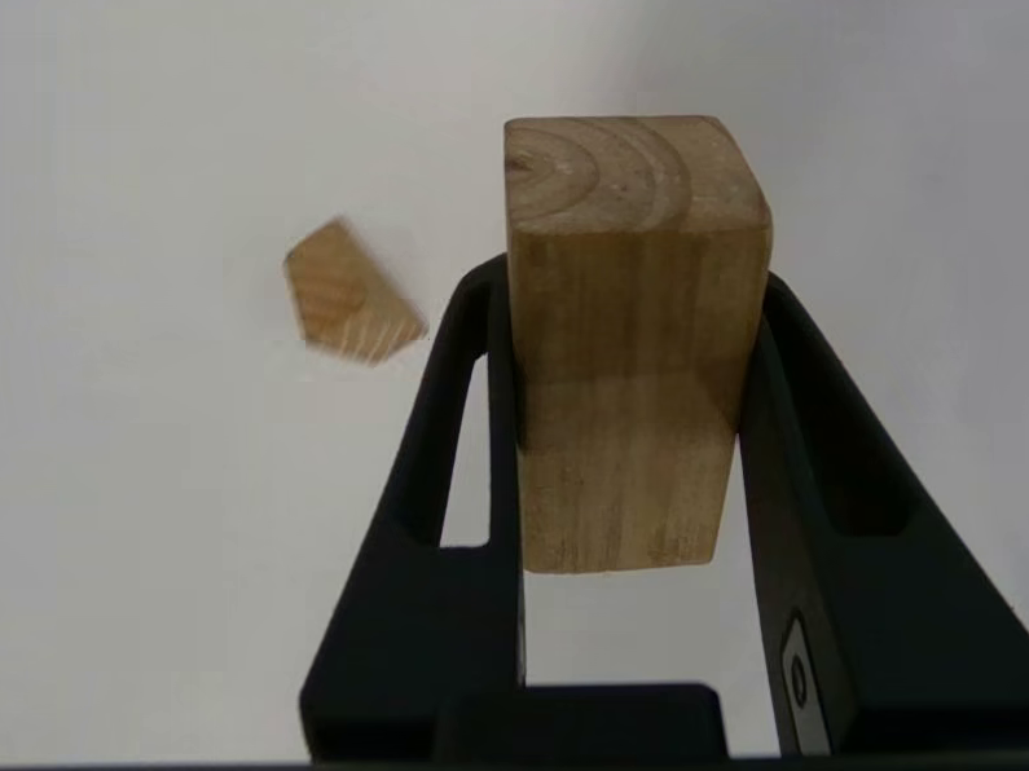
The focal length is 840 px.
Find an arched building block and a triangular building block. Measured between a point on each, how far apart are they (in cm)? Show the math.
Arched building block: pixel (633, 335), depth ≈ 9.9 cm
Triangular building block: pixel (347, 294), depth ≈ 25.9 cm
Gap in the image plane ≈ 7.6 cm
Depth gap = 25.9 − 9.9 = 16.0 cm
Straight-line distance = √(gap in the image plane² + depth gap²) = √(7.6² + 16.0²) = 17.7 cm
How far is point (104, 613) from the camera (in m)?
0.35
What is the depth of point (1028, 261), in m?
0.26
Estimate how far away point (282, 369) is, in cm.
29.2
